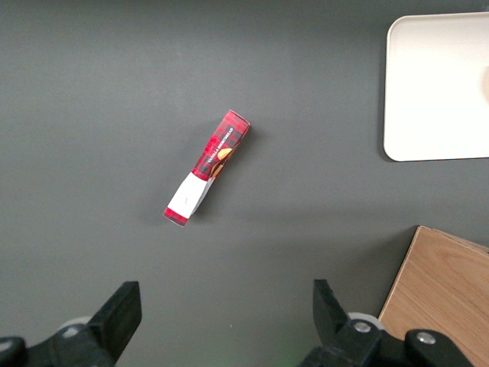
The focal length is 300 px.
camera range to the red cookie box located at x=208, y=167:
49.4 cm
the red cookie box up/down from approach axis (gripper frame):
up 3.1 cm
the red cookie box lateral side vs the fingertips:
left
